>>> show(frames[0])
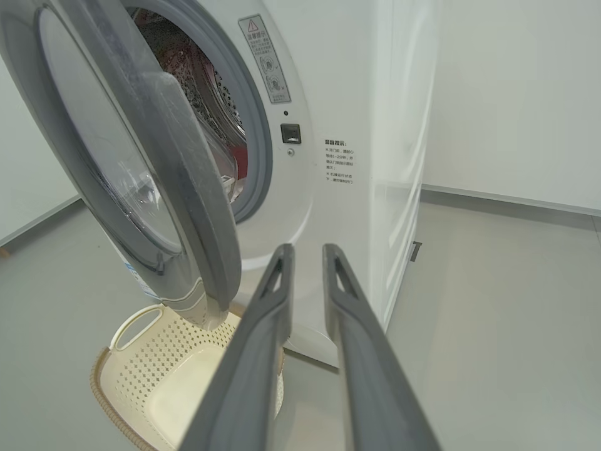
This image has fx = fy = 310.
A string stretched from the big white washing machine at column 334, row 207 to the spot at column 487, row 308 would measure 52 centimeters.
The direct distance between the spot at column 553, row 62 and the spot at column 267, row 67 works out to 68 centimeters.
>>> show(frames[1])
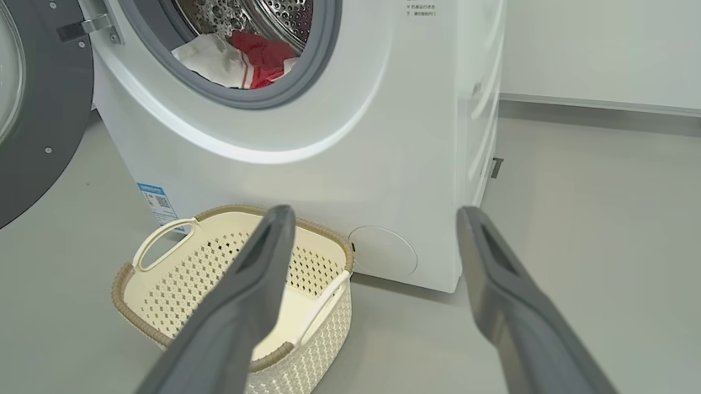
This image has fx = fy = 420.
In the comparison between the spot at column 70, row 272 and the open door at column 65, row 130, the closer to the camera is the open door at column 65, row 130.
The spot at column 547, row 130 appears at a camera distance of 102 centimeters.
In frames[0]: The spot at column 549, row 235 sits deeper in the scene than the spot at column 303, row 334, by 30 centimeters.
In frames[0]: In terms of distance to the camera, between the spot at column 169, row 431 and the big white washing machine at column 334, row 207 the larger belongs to the spot at column 169, row 431.
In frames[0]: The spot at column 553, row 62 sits 65 centimeters from the camera.
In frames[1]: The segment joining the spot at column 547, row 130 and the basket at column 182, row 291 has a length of 89 centimeters.
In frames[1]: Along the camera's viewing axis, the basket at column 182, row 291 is 62 centimeters out.
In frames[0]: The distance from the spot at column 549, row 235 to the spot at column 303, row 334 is 75 centimeters.
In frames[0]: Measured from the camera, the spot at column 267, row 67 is 31 centimeters away.
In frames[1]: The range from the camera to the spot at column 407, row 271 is 62 centimeters.
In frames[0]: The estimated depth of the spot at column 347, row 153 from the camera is 31 centimeters.
